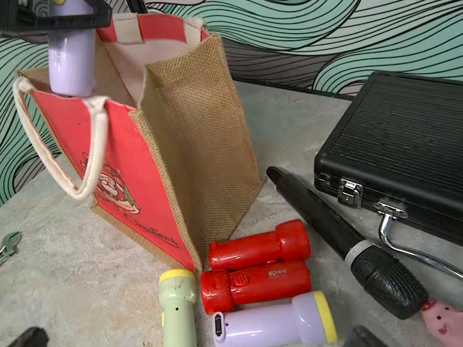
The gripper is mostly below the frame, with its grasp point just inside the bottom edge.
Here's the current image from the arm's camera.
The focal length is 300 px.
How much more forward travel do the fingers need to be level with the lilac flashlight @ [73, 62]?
21.4cm
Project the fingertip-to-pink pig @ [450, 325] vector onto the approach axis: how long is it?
12.3cm
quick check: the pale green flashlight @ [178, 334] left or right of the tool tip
left
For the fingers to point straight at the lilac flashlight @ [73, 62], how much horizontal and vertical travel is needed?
left by 10.4cm, up by 5.2cm
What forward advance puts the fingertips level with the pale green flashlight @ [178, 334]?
16.0cm
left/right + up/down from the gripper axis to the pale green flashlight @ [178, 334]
left by 1.3cm, down by 20.8cm
